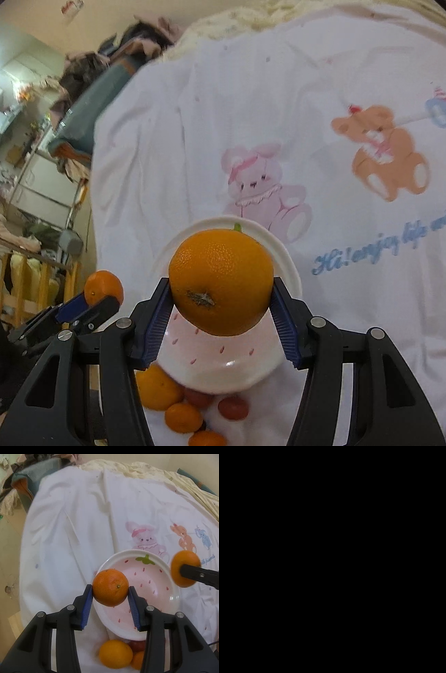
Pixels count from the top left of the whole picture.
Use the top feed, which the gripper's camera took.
In the real scene, the bear near (384, 151) and the larger orange near (221, 285) are separated by 22.3 cm, point to point.
Of the spot at pixel (232, 117) and the bear near (384, 151), the camera is closer to the bear near (384, 151).
The estimated depth of the larger orange near (221, 285) from the camera is 9.6 cm.
The distance separating the spot at pixel (88, 100) and the spot at pixel (235, 406) is roughly 68.3 cm.
The estimated distance from the spot at pixel (192, 184) to the spot at pixel (119, 135) is 28.3 cm.
How much farther the spot at pixel (150, 98) is than the spot at pixel (192, 184) from the camera: 17.5 cm.
Weighing the spot at pixel (119, 135) against the spot at pixel (235, 406) for camera distance, the nearer is the spot at pixel (235, 406).
